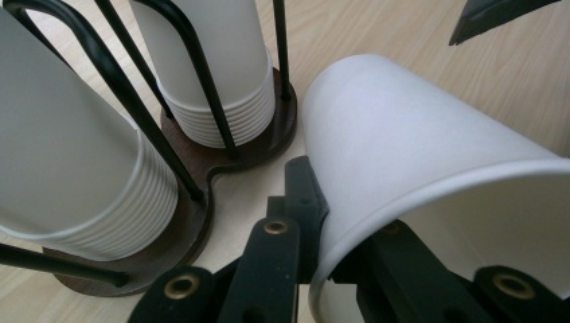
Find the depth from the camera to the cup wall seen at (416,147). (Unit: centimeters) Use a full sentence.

The camera sees the cup wall seen at (416,147) at a depth of 6.9 centimeters.

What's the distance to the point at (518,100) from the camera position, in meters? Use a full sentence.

Looking through the camera, the point at (518,100) is about 0.242 meters away.

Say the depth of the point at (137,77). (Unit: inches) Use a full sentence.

In camera coordinates, the point at (137,77) has a depth of 10.5 inches.

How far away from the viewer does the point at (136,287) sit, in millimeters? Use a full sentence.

From the lens, the point at (136,287) is about 170 millimeters away.

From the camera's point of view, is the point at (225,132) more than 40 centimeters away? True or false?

false

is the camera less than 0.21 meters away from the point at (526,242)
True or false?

true

